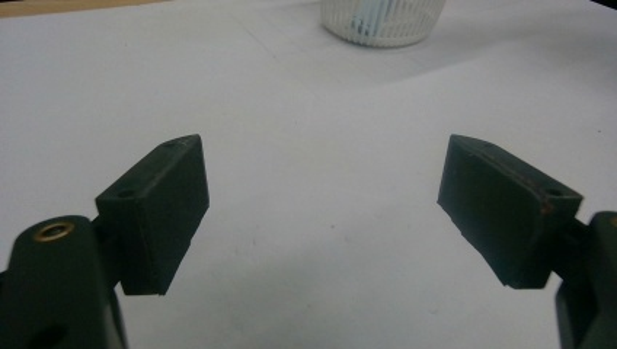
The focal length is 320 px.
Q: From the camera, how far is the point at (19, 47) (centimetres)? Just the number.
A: 25.5
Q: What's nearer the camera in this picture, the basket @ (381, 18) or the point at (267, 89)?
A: point at (267, 89)
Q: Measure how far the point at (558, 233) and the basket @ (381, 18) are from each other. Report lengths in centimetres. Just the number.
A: 27.0
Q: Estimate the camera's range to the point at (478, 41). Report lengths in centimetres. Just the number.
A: 35.4
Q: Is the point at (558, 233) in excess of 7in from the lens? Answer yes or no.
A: No
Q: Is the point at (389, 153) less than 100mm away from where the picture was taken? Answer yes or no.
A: No
